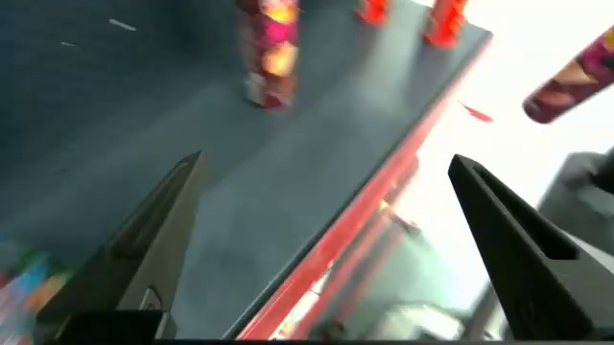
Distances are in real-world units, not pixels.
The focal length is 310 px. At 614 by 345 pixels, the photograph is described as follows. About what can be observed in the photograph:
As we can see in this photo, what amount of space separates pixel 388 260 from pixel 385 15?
944 millimetres

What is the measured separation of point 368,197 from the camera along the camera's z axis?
15.31 inches

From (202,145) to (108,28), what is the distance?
0.165 m

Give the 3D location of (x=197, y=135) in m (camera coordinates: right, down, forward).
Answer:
(-0.151, -0.059, 0.436)

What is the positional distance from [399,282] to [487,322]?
0.877 m

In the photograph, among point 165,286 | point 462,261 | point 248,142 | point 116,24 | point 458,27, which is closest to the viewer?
point 165,286

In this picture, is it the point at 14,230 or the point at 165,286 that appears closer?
the point at 165,286

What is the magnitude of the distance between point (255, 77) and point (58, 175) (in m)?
0.272

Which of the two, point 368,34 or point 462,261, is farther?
point 462,261

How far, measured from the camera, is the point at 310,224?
1.179ft

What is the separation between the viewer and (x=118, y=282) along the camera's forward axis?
0.070m

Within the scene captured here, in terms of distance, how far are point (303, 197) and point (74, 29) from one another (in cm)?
29.8

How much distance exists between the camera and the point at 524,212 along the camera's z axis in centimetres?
9.1

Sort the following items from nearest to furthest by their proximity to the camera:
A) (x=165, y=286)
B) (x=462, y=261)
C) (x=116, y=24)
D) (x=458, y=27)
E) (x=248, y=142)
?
(x=165, y=286) → (x=116, y=24) → (x=248, y=142) → (x=458, y=27) → (x=462, y=261)

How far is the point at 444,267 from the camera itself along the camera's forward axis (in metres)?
1.279

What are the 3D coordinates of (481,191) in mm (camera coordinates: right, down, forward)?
(58, 4, 104)

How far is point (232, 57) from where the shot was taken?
1.669 feet

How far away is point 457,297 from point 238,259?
121.4 cm

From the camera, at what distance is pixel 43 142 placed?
13.69 inches

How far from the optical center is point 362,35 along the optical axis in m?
0.576

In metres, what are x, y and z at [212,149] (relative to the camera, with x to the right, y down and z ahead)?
(-0.125, -0.038, 0.422)

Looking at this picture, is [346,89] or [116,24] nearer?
[116,24]

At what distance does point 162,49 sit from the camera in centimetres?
40.5
